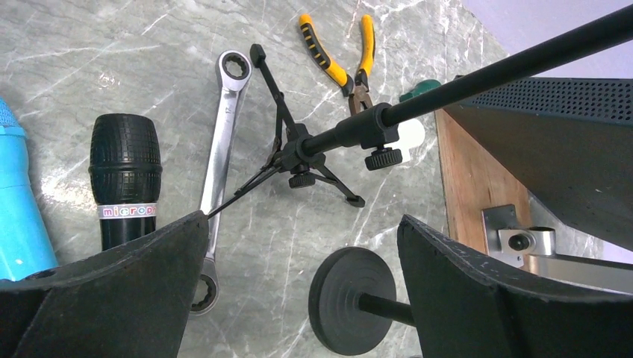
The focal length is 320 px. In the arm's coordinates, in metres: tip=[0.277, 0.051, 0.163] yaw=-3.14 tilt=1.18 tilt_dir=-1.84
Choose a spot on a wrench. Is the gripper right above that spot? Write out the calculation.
Wrench: at (231, 81)
Going straight down, the gripper lands at: (211, 231)
Offset right in the picture ≈ 0.002 m
Offset up in the picture ≈ 0.135 m
Picture right, in the arm's axes = (cos(yaw), sin(yaw)) = (cos(-3.14), sin(-3.14)) = (-1.000, -0.002)
Picture up, in the arm's axes = (-sin(yaw), cos(yaw)) = (0.002, -1.000)
Move = offset right × picture right + offset up × picture up = 0.002 × (-1.000, -0.002) + 0.135 × (0.002, -1.000) = (-0.002, -0.135) m
Goal = tip + move = (0.277, 0.051) + (-0.002, -0.135) = (0.275, -0.084) m
Distance to move = √((-0.002)² + (-0.135)²) = 0.135 m
Lined up (within 0.02 m)? 0.135 ≥ 0.02, so no
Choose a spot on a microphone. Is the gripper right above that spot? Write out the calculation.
Microphone: at (126, 169)
Going straight down, the gripper lands at: (211, 231)
Offset right in the picture ≈ -0.070 m
Offset up in the picture ≈ 0.036 m
Picture right, in the arm's axes = (cos(yaw), sin(yaw)) = (cos(-3.14), sin(-3.14)) = (-1.000, -0.002)
Picture up, in the arm's axes = (-sin(yaw), cos(yaw)) = (0.002, -1.000)
Move = offset right × picture right + offset up × picture up = -0.070 × (-1.000, -0.002) + 0.036 × (0.002, -1.000) = (0.070, -0.036) m
Goal = tip + move = (0.277, 0.051) + (0.070, -0.036) = (0.347, 0.015) m
Distance to move = √(0.070² + (-0.036)²) = 0.079 m
Lined up (within 0.02 m)? 0.079 ≥ 0.02, so no
